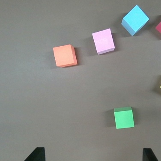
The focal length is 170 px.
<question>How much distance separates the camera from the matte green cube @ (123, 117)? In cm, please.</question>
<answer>~56.6 cm.</answer>
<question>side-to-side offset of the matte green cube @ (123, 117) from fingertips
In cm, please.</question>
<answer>7.7 cm right.</answer>
